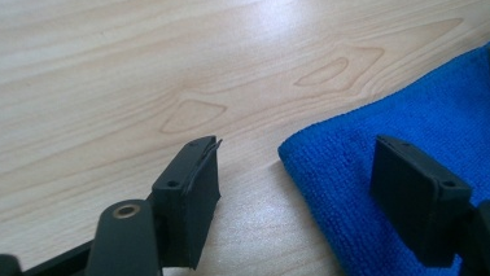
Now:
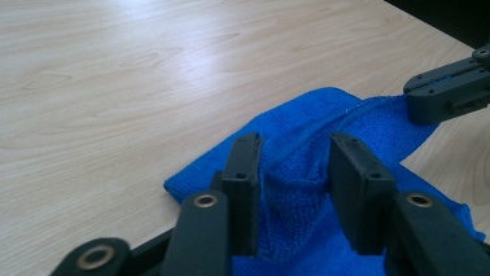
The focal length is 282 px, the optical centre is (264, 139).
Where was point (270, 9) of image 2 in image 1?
out of view
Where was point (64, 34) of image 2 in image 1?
[202, 14]
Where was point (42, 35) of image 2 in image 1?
[173, 16]
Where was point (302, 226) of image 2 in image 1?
moved
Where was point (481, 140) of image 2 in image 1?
out of view
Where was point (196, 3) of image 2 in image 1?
out of view
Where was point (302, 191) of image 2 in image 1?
moved
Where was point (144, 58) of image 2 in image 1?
[329, 71]
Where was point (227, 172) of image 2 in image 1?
on the gripper
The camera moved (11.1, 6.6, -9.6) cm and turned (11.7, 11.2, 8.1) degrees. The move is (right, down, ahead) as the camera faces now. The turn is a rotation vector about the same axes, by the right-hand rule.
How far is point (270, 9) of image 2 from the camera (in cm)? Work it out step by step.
Same point in image 1: out of view, so can't triangulate
Depth by eye: about 37.2 cm
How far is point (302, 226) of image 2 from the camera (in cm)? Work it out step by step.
Same point in image 1: it moved, so can't triangulate
Depth by eye: about 9.9 cm
